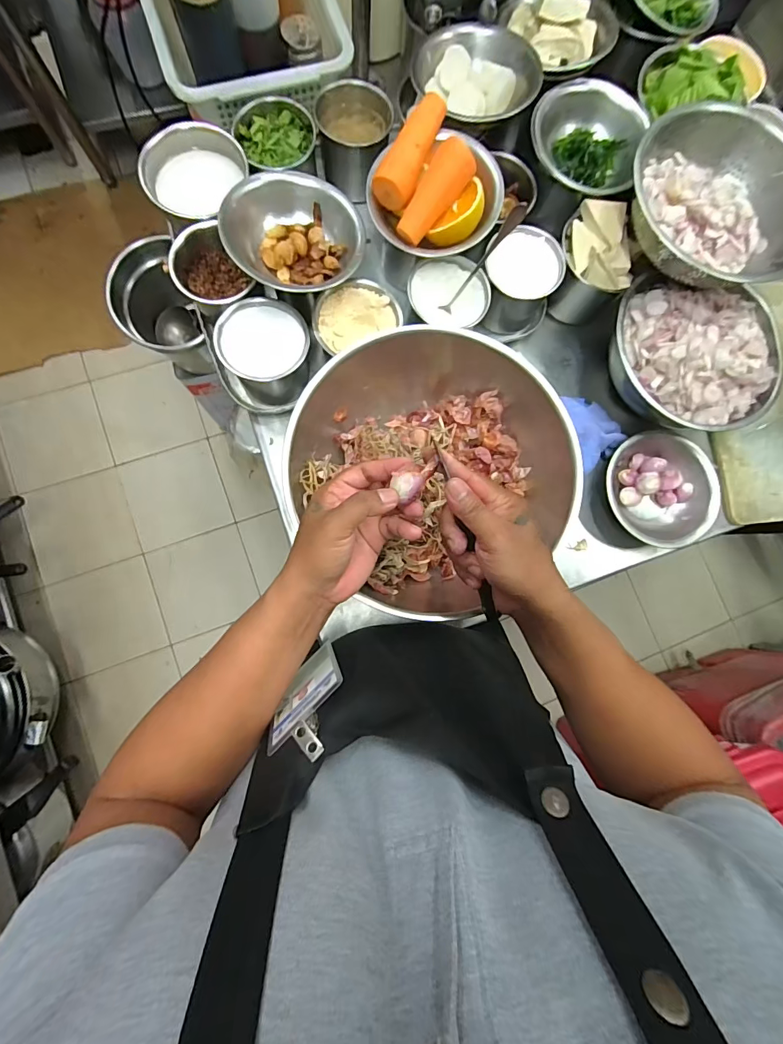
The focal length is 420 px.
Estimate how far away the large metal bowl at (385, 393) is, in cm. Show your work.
Edge pixels: (281, 471), (583, 473)
Physical size ~ 36.6 cm
Size in the image = sqrt((583 - 281)**2 + (473 - 471)**2) = 302 px
Depth = focal length * physical size / size in the image = 420 * 36.6 / 302 = 50.9 cm
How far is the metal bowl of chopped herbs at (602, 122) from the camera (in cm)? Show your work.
Edge pixels: (530, 124), (650, 124)
Physical size ~ 14.8 cm
Size in the image = 650 - 530 = 120 px
Depth = focal length * physical size / size in the image = 420 * 14.8 / 120 = 51.8 cm
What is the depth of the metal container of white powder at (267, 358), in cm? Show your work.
Edge pixels: (263, 298), (264, 405)
Physical size ~ 12.8 cm
Size in the image = sqrt((264 - 263)**2 + (405 - 298)**2) = 107 px
Depth = focal length * physical size / size in the image = 420 * 12.8 / 107 = 50.2 cm
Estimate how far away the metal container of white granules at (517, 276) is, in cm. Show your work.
Edge pixels: (544, 230), (488, 335)
Physical size ~ 15.4 cm
Size in the image = sqrt((544 - 488)**2 + (335 - 230)**2) = 119 px
Depth = focal length * physical size / size in the image = 420 * 15.4 / 119 = 54.4 cm
